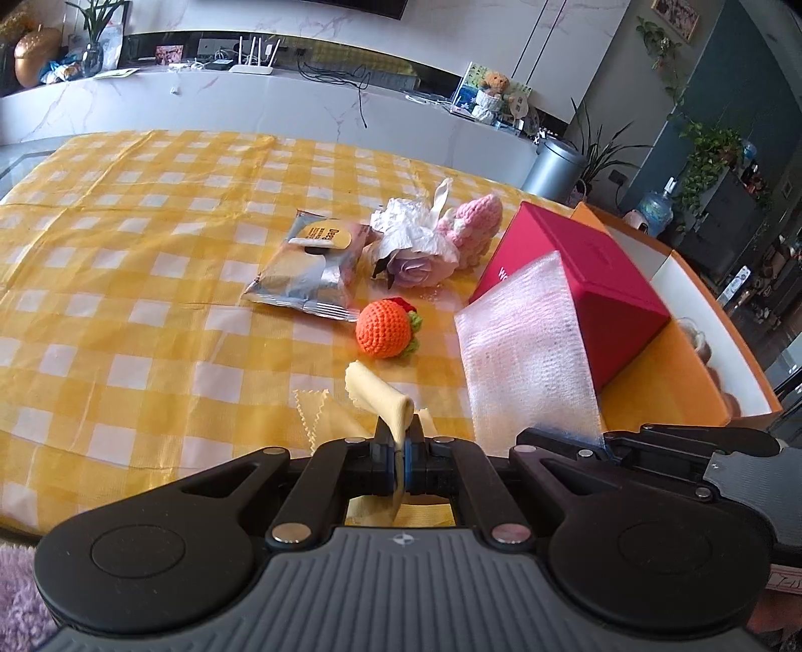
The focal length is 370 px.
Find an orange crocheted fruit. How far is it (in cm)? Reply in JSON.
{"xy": [383, 328], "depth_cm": 25.2}
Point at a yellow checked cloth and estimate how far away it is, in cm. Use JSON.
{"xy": [125, 300], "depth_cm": 22.6}
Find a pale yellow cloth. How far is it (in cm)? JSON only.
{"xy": [381, 396], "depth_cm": 13.6}
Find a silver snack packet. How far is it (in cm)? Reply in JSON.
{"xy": [306, 271], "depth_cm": 26.6}
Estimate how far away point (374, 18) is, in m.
1.284
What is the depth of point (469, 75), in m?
1.559
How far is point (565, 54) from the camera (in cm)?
147.9
